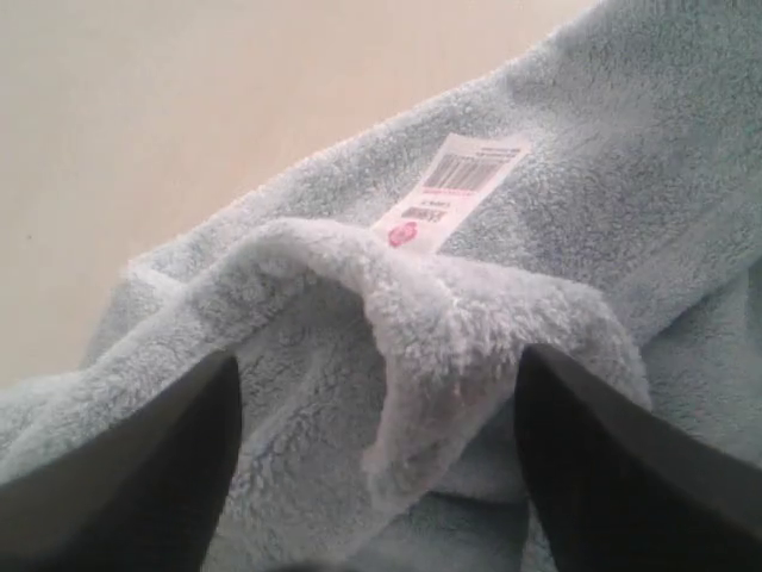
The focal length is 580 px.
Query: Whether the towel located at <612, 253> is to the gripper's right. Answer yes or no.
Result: Yes.
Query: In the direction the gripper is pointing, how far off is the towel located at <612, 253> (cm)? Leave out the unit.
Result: 8
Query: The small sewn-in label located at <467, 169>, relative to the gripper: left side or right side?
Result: right
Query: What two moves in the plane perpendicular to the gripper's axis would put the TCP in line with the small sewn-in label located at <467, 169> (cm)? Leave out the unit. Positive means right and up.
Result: 3, 3
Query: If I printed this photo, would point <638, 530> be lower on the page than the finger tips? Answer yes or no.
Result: Yes.
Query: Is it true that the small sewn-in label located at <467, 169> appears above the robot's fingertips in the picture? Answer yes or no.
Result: Yes.
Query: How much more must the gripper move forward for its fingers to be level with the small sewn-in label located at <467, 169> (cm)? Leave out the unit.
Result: 11
